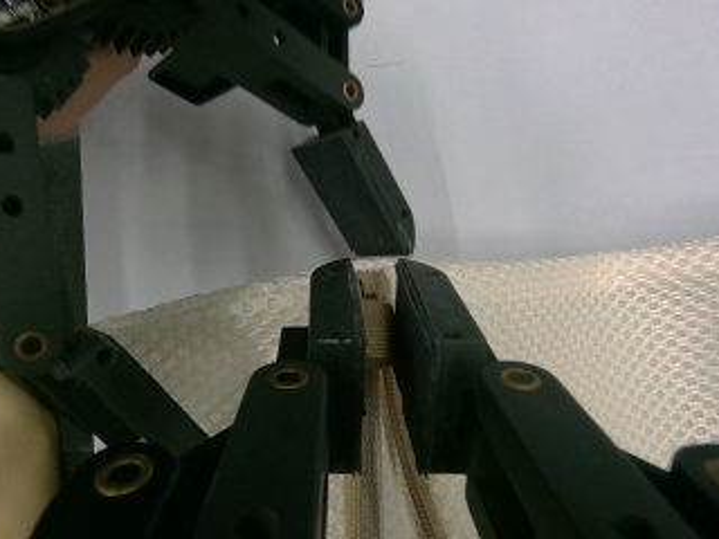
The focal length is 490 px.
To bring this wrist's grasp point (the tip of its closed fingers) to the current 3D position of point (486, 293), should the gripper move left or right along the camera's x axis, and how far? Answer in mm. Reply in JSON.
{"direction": "right", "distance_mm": 36}

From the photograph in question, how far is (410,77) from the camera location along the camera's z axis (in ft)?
0.607

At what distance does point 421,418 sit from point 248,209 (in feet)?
0.386

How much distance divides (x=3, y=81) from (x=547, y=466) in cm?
9.6

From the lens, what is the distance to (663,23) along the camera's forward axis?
19.5cm

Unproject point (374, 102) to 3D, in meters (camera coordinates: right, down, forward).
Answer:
(0.005, -0.062, 0.182)

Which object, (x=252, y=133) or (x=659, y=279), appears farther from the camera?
(x=252, y=133)

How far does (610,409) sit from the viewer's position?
14.9 centimetres

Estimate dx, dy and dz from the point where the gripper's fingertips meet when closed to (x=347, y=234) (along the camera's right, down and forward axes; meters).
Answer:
(-0.006, -0.017, 0.039)

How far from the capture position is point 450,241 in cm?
17.3

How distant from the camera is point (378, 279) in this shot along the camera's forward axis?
0.101 metres

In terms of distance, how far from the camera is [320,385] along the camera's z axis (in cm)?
6.4

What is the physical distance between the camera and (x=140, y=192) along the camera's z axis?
0.172 meters

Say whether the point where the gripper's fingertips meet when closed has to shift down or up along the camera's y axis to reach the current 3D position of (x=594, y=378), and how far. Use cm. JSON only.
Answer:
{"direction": "down", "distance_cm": 2.7}

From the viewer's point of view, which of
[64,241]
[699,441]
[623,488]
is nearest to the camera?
[623,488]

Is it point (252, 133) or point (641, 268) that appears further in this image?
point (252, 133)

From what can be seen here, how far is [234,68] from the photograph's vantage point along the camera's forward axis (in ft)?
0.374

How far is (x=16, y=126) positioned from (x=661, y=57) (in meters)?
0.214

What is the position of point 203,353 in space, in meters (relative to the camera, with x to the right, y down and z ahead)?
(-0.034, 0.018, 0.105)

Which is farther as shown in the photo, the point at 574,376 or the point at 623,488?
the point at 574,376

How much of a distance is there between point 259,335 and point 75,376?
3.7cm

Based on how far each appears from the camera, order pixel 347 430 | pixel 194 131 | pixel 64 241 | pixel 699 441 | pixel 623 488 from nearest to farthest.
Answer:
1. pixel 623 488
2. pixel 347 430
3. pixel 699 441
4. pixel 194 131
5. pixel 64 241

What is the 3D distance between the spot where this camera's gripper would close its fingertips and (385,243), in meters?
0.034

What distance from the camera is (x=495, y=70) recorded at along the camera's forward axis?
0.187m

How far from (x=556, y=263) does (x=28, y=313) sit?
138 mm

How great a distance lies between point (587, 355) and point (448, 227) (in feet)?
0.197

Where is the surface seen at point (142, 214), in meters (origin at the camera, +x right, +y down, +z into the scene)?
(-0.078, -0.020, 0.171)
